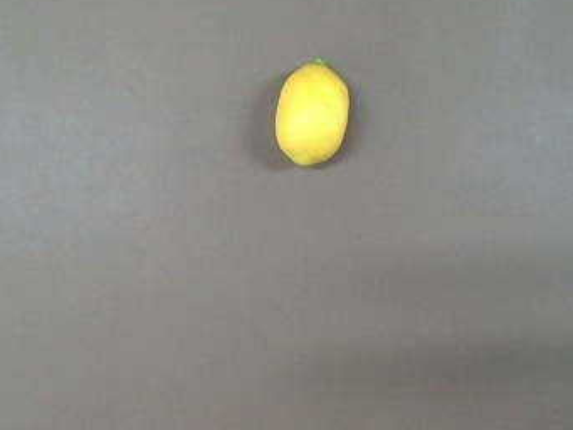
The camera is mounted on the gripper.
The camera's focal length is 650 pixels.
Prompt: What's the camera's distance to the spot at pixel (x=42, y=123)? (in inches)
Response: 23.7 in

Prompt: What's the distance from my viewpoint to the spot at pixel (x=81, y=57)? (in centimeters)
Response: 60.4 cm

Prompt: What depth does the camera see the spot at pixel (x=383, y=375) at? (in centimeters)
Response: 62.5 cm

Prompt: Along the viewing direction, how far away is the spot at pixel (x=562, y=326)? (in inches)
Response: 25.1 in

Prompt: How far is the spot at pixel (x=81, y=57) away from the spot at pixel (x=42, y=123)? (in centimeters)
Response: 7.0 cm

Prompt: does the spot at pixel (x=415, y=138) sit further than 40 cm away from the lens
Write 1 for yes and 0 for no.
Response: 1

